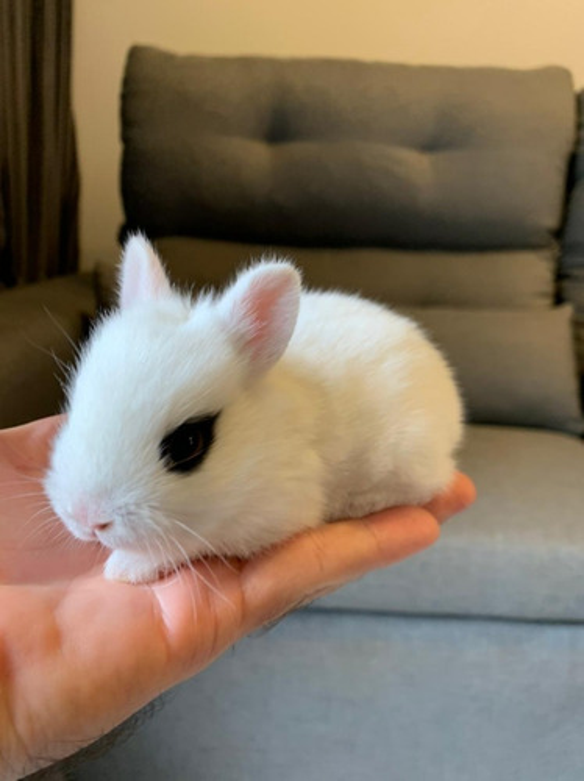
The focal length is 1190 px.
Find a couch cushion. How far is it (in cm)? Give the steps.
Location: (344, 150)
Edges: (125, 144), (566, 160)
Size in the image = sqrt((566 - 125)^2 + (160 - 144)^2) = 441 px
Real size ≈ 62.0 cm
Depth = focal length * real size / size in the image = 1190 * 62.0 / 441 = 167.3 cm
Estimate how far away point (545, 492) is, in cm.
124.8
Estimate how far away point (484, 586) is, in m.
1.150
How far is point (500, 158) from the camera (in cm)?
167.3
